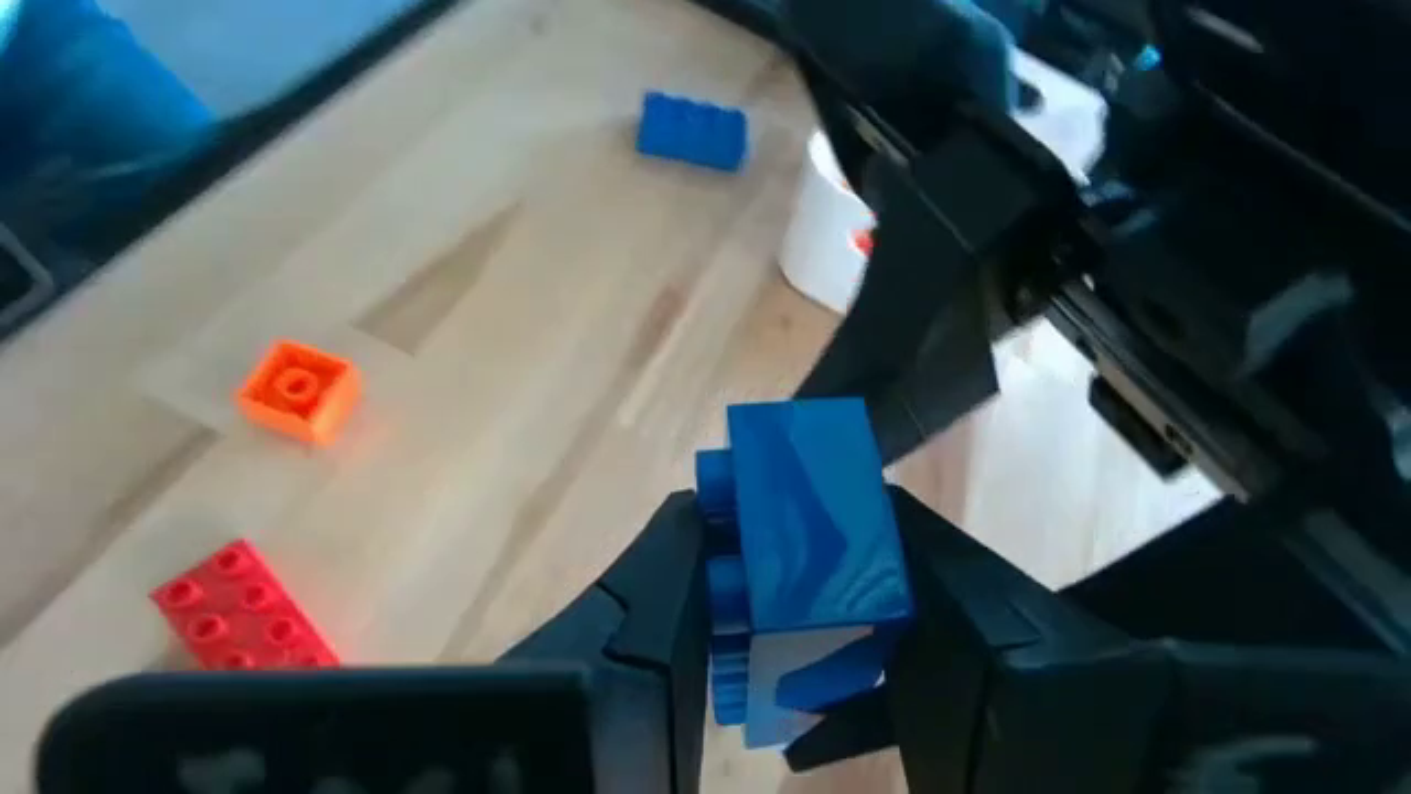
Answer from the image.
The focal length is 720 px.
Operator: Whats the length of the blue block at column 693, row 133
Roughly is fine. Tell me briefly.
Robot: 6 centimetres or so.
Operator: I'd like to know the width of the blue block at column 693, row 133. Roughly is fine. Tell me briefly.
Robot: Close to 3 centimetres.
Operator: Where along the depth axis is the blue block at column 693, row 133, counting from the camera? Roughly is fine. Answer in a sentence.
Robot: I'd say 43 centimetres.
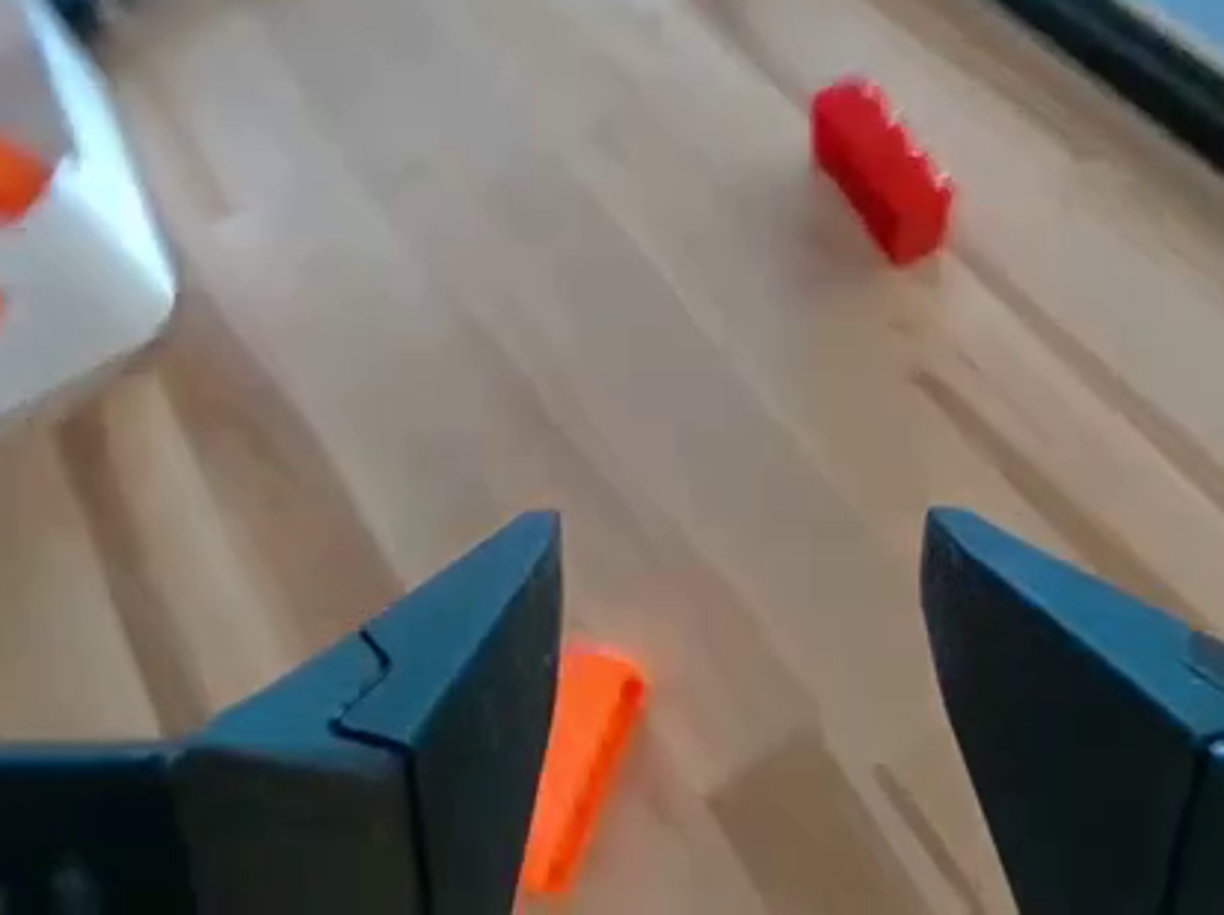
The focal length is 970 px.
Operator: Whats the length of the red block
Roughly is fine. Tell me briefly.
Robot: 7 centimetres or so.
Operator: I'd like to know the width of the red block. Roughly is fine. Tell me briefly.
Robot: Close to 3 centimetres.
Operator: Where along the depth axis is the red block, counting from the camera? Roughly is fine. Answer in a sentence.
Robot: I'd say 34 centimetres.
